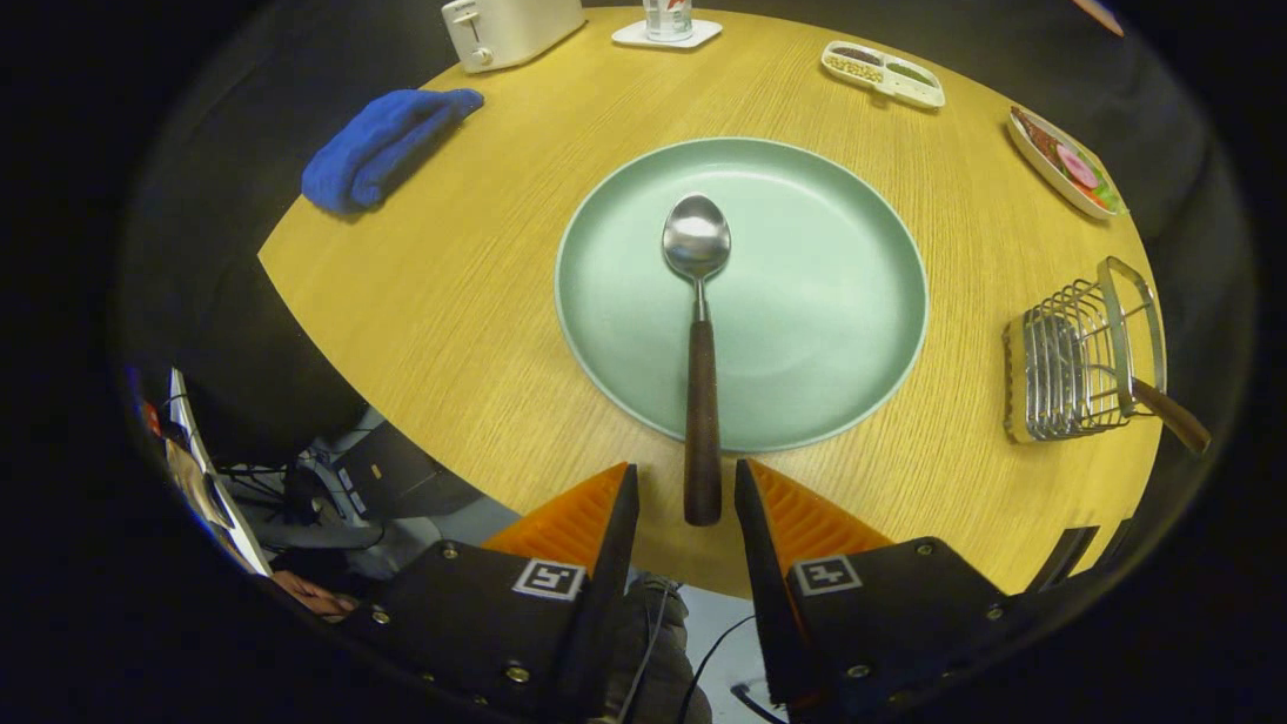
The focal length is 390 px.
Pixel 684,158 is 2.7 cm above the table.
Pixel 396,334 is 0.0 cm above the table.
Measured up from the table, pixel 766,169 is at 1.7 cm.
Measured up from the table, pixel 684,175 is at 1.8 cm.
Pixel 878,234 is 1.5 cm above the table.
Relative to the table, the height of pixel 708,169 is 1.8 cm.
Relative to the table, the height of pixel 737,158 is 2.3 cm.
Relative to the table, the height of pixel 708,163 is 2.1 cm.
